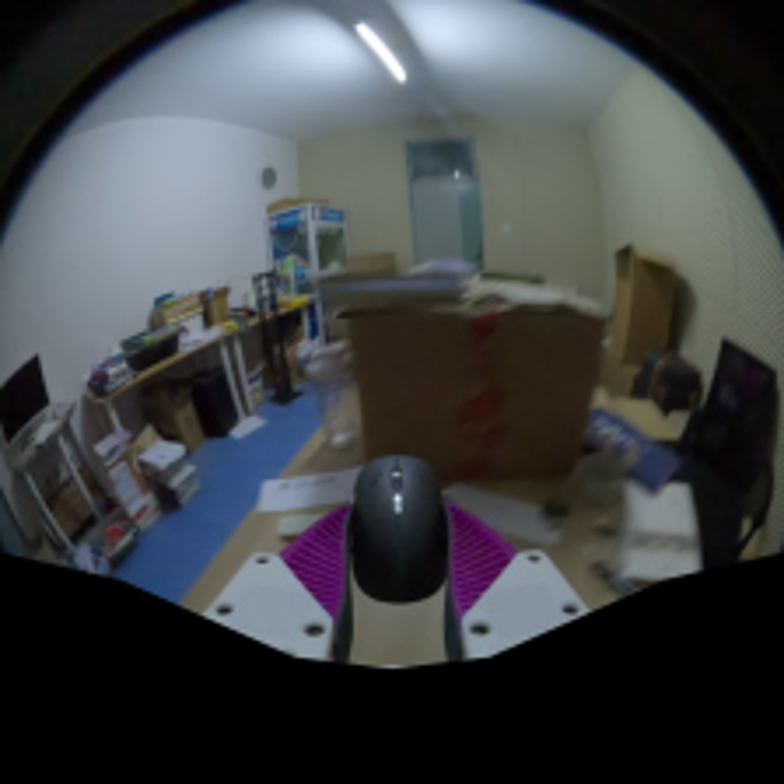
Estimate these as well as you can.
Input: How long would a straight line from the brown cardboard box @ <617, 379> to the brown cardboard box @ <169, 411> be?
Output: About 3133 mm
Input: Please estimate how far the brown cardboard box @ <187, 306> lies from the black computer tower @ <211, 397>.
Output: About 776 mm
